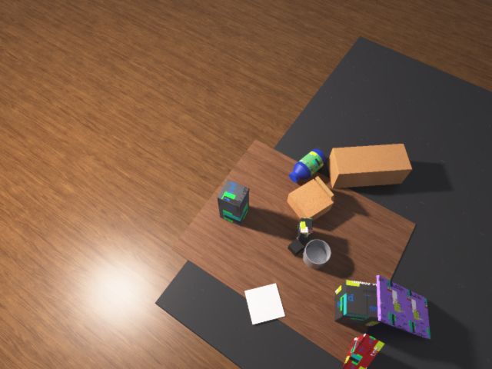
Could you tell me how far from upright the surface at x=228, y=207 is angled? 0 degrees
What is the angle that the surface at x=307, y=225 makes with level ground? 0 degrees
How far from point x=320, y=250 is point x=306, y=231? 89 millimeters
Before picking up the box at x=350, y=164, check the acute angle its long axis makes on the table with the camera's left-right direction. 4 degrees
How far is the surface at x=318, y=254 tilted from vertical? 90 degrees
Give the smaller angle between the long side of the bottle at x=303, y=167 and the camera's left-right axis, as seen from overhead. 42 degrees
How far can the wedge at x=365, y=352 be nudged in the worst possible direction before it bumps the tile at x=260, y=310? 163 millimeters
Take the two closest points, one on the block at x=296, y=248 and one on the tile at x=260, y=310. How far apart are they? 87 millimeters
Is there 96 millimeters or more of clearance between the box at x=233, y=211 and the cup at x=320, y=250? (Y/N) Y
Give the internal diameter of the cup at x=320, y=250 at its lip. 60 millimeters
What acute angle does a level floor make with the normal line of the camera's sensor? 62 degrees
